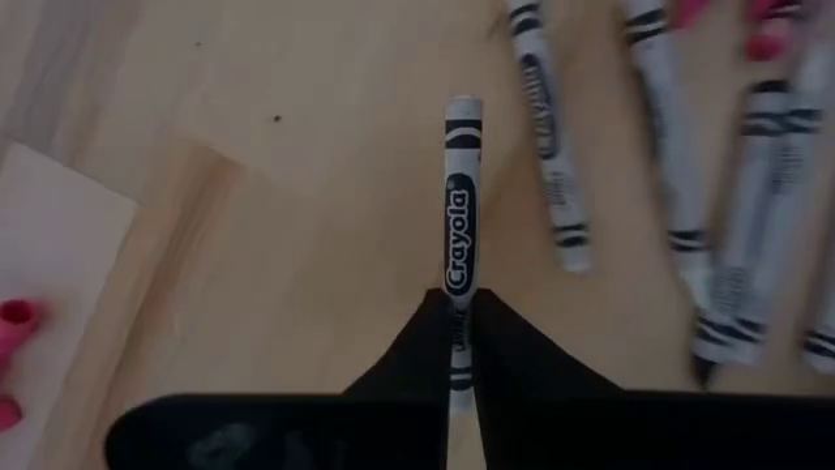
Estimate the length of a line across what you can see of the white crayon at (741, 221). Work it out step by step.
Real size ≈ 8.2 cm
Edges: (711, 360), (772, 81)
Size in the image = √((772 − 711)² + (360 − 81)²) = 286 px
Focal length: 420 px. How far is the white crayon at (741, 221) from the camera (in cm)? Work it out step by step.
Depth = focal length × real size ÷ size in the image = 420 × 8.2 ÷ 286 = 12.0 cm
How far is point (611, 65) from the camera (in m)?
0.12
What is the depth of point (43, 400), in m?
0.14
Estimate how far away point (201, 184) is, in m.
0.13
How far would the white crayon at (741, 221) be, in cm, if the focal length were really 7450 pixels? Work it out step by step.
Depth = focal length × real size ÷ size in the image = 7450 × 8.2 ÷ 286 = 213.6 cm
